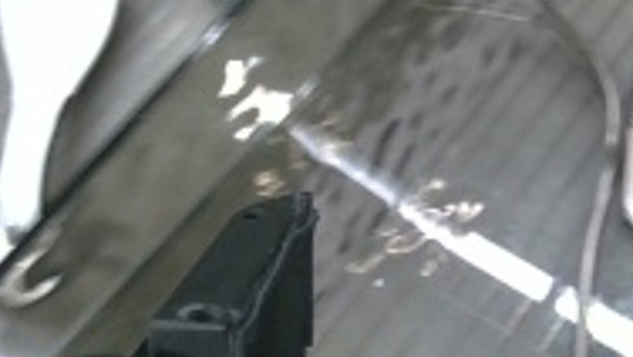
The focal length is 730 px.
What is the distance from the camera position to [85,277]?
17.2 centimetres

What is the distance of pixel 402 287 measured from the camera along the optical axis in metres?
0.207

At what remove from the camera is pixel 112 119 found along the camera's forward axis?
0.867 ft

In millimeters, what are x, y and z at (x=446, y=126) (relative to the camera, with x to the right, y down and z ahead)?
(40, -16, 220)

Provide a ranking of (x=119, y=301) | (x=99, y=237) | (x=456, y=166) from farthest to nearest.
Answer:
(x=456, y=166), (x=99, y=237), (x=119, y=301)

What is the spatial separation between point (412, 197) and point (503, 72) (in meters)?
0.051

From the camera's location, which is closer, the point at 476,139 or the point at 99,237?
the point at 99,237

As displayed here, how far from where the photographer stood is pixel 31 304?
16.3 centimetres

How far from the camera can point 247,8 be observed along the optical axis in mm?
169

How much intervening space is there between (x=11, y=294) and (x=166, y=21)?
0.482 feet

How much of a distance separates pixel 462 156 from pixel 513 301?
0.048m

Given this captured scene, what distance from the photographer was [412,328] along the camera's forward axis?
0.201 meters

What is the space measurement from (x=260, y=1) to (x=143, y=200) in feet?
0.172

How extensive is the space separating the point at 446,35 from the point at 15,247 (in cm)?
12.0

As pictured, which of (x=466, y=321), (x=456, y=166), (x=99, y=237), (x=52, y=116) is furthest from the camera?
(x=52, y=116)

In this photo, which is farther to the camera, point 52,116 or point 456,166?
point 52,116

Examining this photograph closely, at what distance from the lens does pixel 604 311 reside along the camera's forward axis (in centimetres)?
18.8

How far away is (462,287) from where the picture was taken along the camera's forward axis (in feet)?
0.662

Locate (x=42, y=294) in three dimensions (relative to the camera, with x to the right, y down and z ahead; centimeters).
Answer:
(-5.7, 2.5, 16.4)

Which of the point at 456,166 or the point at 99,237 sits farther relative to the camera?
the point at 456,166

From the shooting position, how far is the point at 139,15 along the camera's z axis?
0.285 m

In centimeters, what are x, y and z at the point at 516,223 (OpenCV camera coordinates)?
(5.8, 1.3, 20.6)

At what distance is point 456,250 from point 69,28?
15.6 cm
